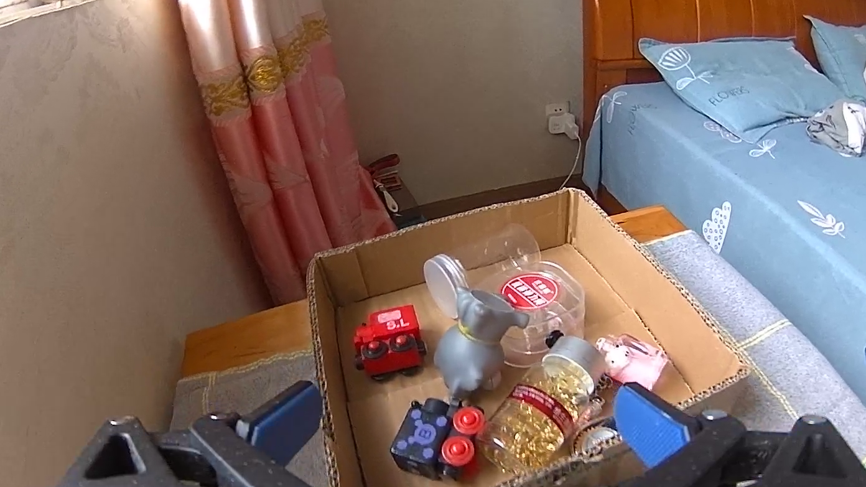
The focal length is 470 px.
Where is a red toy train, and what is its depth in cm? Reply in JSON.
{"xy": [388, 346], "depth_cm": 33.6}
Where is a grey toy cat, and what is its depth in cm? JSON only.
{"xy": [468, 354], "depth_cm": 30.0}
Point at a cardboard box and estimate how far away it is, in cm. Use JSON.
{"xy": [630, 295], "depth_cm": 37.3}
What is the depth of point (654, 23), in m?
1.102
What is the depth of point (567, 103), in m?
1.400
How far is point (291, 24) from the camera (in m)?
0.611
